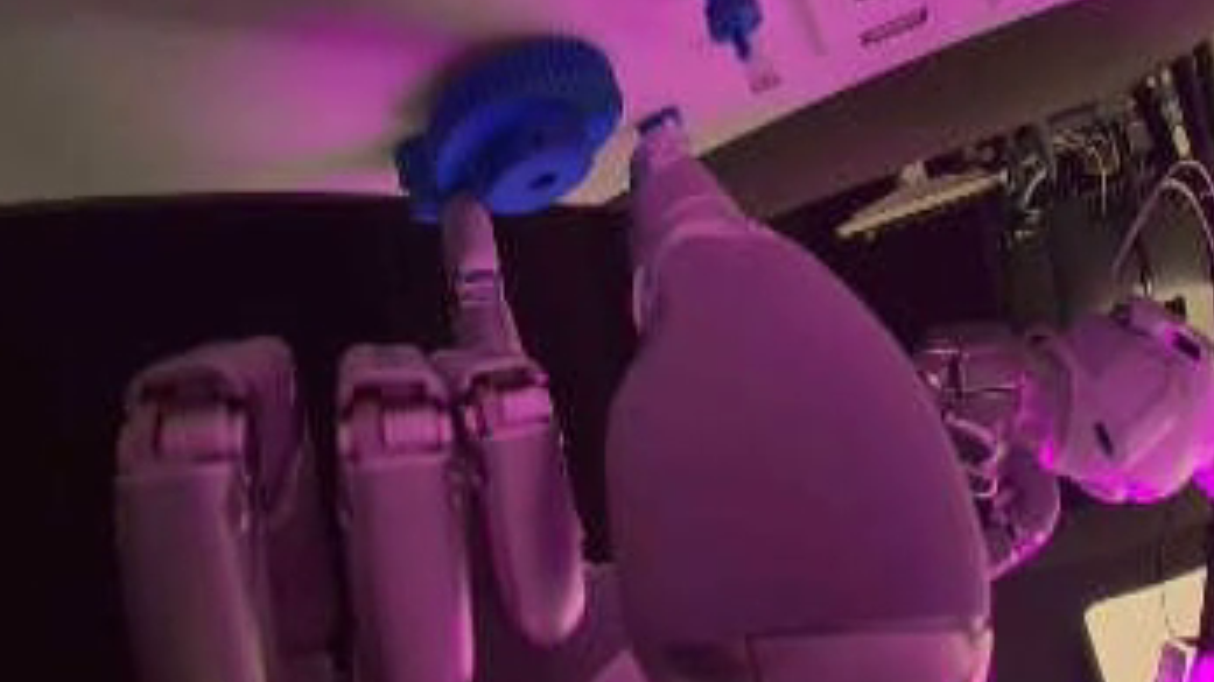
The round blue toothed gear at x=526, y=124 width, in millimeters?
43
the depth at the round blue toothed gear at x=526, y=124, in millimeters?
128
